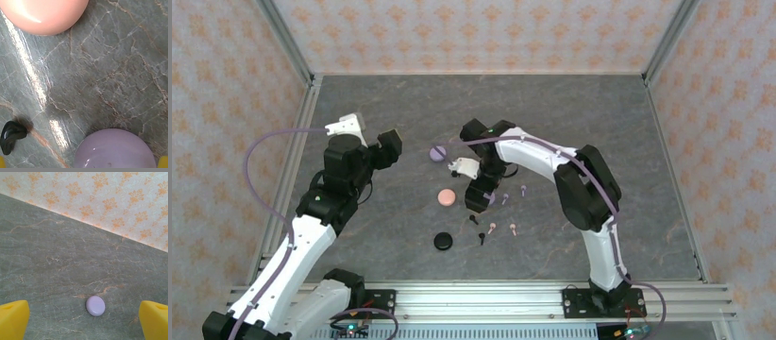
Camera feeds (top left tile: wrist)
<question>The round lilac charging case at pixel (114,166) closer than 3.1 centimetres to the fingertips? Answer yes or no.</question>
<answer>yes</answer>
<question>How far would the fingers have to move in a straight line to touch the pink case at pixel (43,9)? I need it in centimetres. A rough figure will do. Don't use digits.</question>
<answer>eight centimetres</answer>
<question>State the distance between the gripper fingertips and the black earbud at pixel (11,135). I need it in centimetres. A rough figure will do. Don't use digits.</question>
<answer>six centimetres</answer>
